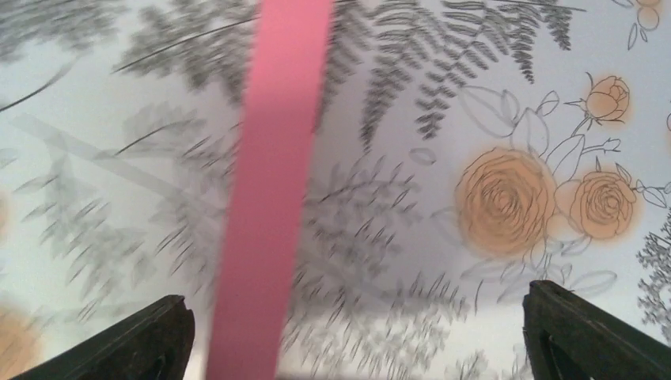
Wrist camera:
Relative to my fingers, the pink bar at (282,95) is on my left.
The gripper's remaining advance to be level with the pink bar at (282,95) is 3.2 cm.
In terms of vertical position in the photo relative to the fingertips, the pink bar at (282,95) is further up.
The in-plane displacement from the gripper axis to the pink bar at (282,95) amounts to 1.9 cm left and 5.4 cm up.
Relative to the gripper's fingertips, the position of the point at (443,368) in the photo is lower.
